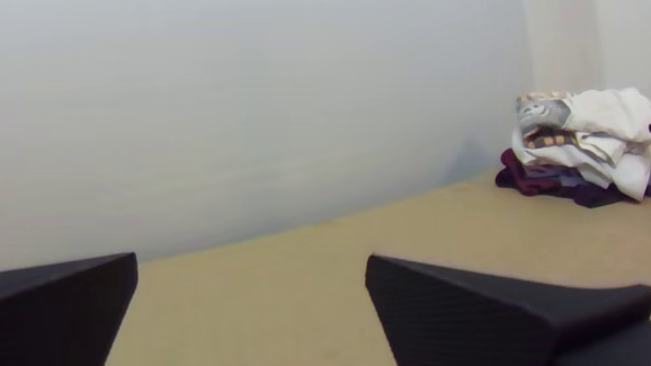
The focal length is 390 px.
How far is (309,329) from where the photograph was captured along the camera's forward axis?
0.333m

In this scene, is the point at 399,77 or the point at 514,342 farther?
the point at 399,77

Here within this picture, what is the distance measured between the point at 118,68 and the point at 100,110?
0.068 metres

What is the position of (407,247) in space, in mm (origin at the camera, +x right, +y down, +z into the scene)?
(109, 84, 501)

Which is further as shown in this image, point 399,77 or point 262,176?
point 399,77

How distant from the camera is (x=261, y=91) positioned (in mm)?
612

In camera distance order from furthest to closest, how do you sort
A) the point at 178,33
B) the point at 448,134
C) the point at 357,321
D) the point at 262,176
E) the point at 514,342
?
1. the point at 448,134
2. the point at 262,176
3. the point at 178,33
4. the point at 357,321
5. the point at 514,342

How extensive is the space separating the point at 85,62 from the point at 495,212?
0.671m

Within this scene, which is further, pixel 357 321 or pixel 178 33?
pixel 178 33

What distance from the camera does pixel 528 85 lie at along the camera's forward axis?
1.099 meters

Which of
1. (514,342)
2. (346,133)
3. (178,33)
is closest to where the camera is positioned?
(514,342)

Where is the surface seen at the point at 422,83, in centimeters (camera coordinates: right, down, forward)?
(21.8, -21.1, 81.3)

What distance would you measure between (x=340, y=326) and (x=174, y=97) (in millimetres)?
402

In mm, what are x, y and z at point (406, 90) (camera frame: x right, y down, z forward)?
(172, -189, 787)

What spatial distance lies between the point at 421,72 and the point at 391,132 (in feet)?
0.521

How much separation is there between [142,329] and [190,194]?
0.284 m

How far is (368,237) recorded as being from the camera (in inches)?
21.34

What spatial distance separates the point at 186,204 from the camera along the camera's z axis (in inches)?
22.48

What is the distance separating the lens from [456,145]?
0.906m

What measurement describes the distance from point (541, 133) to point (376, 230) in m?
0.373

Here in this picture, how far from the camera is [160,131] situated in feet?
1.744

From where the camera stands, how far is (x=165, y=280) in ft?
1.370

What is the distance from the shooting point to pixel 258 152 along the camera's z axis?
0.626 meters
